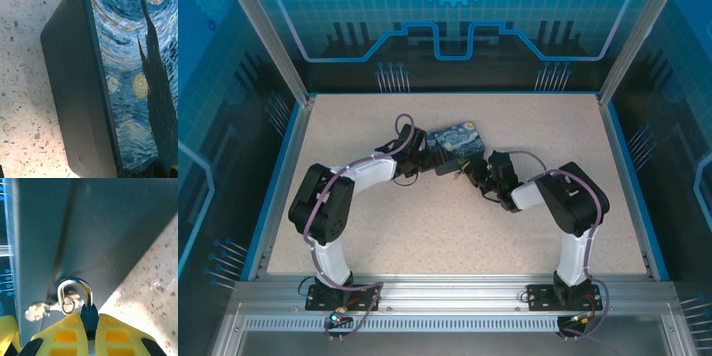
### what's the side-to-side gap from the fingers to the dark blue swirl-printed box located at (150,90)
3.1 cm to the right

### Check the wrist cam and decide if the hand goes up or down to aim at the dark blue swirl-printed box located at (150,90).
up

